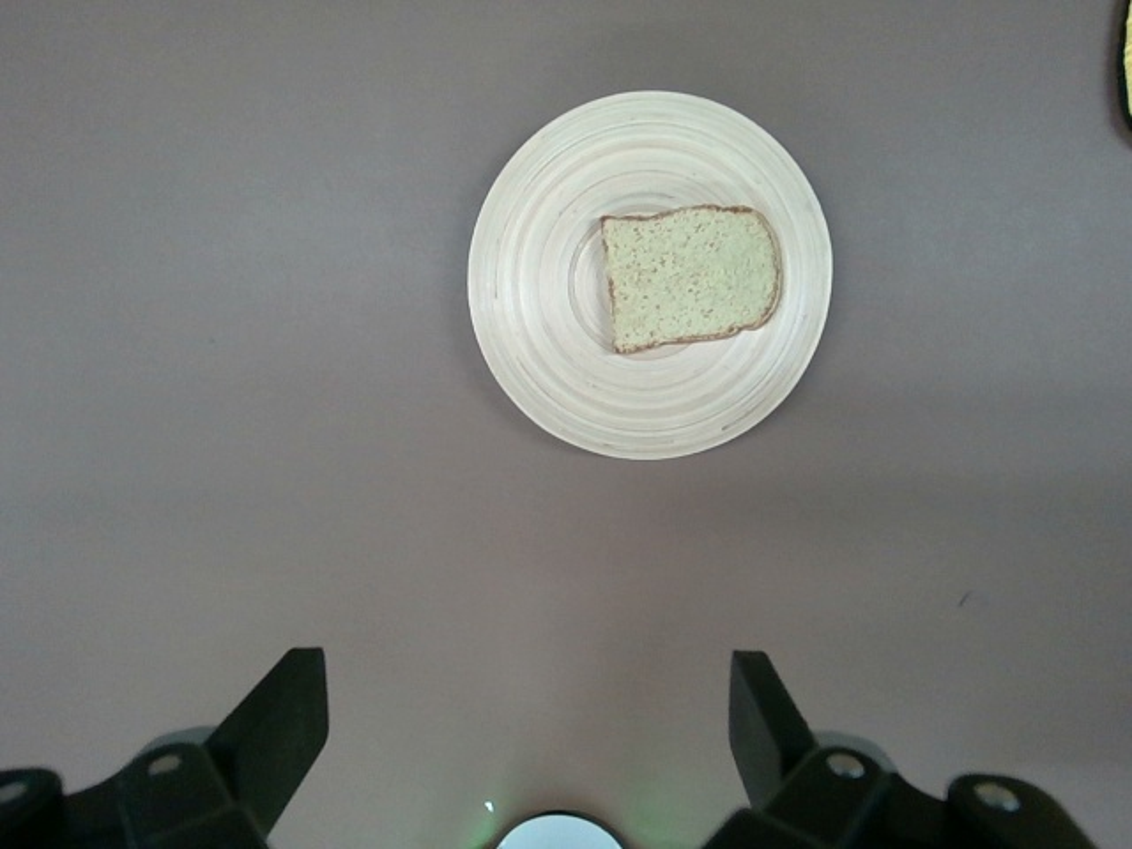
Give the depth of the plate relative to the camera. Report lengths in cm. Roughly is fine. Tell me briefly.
61 centimeters, roughly.
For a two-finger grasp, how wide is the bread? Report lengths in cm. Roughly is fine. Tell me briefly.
My estimate is 14 centimeters.
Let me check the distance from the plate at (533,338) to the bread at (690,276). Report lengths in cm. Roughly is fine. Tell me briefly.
~15 centimeters
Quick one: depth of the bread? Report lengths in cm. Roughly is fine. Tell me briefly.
The depth is 58 centimeters.
